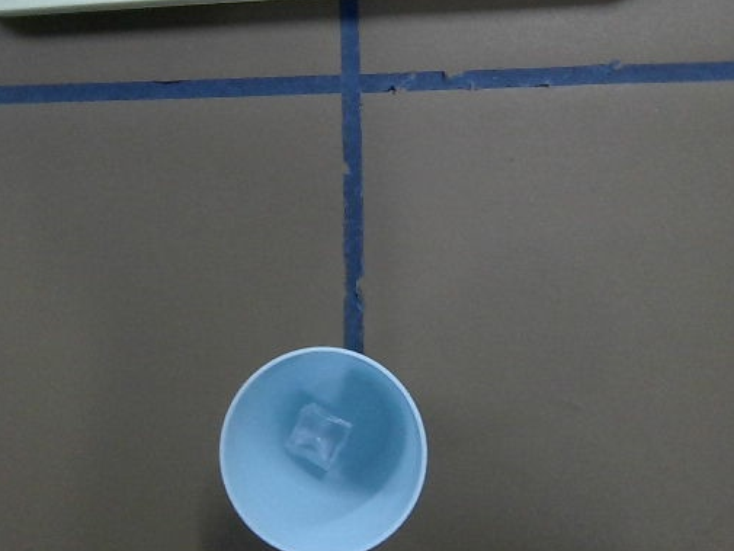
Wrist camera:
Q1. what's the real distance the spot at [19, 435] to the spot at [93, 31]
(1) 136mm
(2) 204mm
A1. (2) 204mm

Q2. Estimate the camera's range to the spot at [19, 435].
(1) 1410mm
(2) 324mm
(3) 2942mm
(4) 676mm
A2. (2) 324mm

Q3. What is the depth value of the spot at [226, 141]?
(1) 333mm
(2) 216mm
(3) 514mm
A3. (1) 333mm

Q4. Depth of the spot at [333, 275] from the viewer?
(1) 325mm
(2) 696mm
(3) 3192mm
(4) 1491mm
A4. (1) 325mm

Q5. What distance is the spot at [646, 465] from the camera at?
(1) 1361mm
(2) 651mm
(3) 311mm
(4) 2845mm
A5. (3) 311mm

